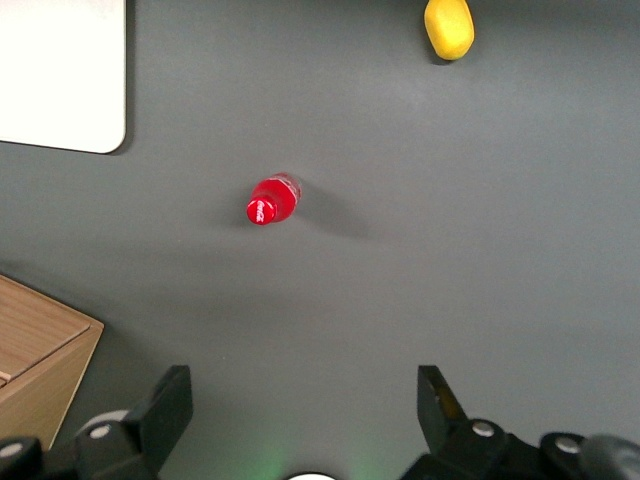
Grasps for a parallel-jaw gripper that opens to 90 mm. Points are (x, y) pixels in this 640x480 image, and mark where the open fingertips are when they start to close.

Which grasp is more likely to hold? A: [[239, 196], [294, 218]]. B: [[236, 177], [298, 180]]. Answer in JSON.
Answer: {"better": "A", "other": "misses"}

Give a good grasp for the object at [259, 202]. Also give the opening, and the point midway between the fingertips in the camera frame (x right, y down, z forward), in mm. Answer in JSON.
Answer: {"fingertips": [[262, 172], [275, 240]], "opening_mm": 72, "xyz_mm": [-58, -35, 403]}

